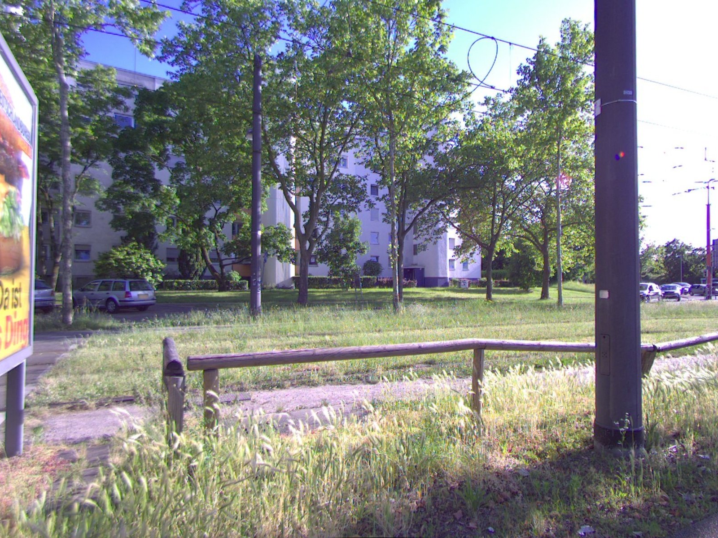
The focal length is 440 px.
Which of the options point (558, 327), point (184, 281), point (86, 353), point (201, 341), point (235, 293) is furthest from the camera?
point (184, 281)

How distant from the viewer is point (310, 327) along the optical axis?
11.7m

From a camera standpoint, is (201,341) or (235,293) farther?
(235,293)

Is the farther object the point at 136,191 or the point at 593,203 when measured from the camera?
the point at 136,191

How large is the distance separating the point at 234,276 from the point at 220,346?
107ft

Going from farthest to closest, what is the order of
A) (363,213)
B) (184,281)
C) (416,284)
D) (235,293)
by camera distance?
(363,213) > (416,284) > (184,281) > (235,293)

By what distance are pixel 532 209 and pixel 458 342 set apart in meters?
27.9

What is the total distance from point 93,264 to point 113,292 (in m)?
22.0

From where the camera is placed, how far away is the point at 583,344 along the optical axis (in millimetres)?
4326

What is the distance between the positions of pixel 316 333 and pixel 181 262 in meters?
30.9

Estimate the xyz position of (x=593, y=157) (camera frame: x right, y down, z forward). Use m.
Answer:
(1.87, -0.85, 3.43)

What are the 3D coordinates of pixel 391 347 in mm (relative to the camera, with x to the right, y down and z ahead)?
(632, 1458, 8453)

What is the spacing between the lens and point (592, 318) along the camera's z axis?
343cm

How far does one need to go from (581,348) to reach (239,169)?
2248 cm

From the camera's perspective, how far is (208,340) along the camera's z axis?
940 centimetres

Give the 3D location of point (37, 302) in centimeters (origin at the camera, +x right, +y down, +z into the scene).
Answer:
(-988, 101, 1416)

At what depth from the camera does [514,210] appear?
34.1m

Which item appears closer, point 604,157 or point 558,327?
point 604,157

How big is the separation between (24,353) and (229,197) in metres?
19.2

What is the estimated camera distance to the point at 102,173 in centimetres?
3860

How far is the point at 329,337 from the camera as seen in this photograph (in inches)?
390

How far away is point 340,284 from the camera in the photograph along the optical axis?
128ft

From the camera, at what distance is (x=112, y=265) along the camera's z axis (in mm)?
34484
